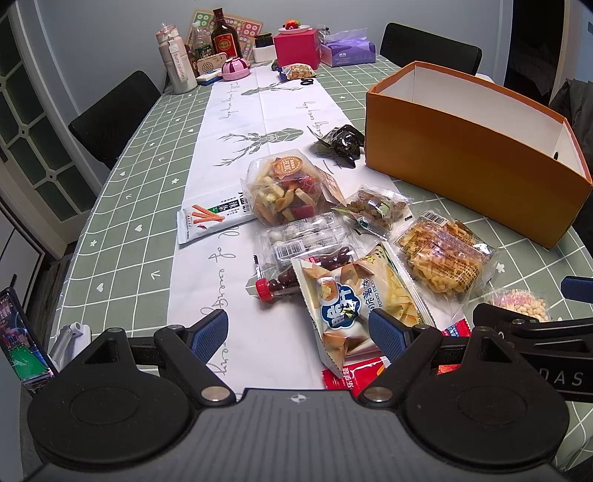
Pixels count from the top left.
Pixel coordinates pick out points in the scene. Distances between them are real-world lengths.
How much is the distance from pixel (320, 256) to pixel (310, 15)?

~39.2 inches.

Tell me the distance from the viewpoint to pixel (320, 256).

~10.2 inches.

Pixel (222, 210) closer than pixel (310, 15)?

Yes.

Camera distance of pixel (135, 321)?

~10.4 inches.

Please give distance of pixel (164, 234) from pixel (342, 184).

~9.7 inches.

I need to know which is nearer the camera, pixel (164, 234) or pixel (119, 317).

Pixel (119, 317).

